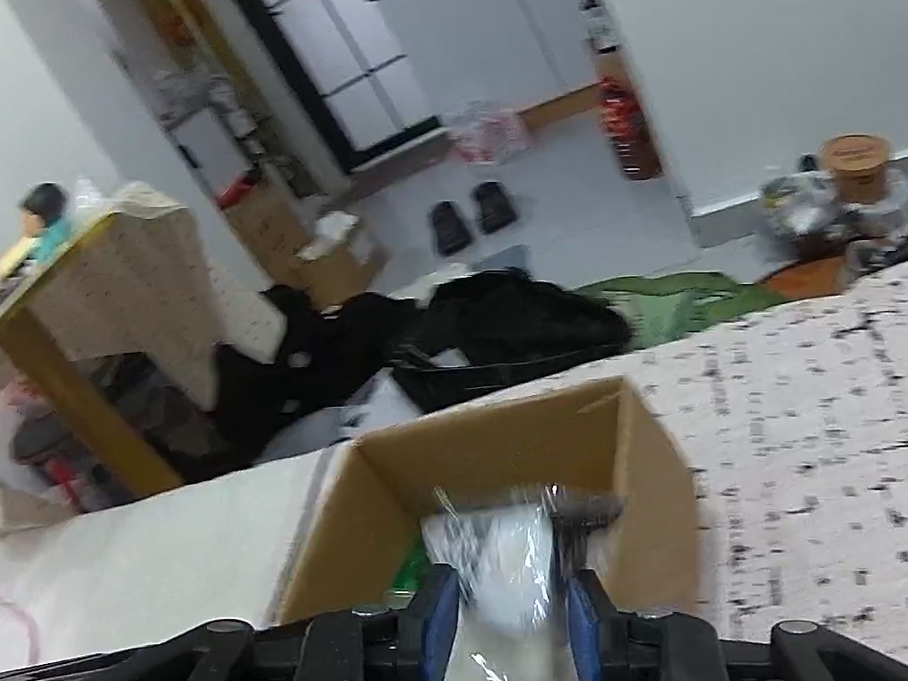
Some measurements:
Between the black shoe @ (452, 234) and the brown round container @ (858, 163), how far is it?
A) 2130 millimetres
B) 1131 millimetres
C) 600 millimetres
B) 1131 millimetres

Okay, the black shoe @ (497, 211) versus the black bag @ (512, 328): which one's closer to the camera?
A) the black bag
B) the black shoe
A) the black bag

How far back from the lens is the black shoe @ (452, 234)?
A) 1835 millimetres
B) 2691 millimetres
A) 1835 millimetres

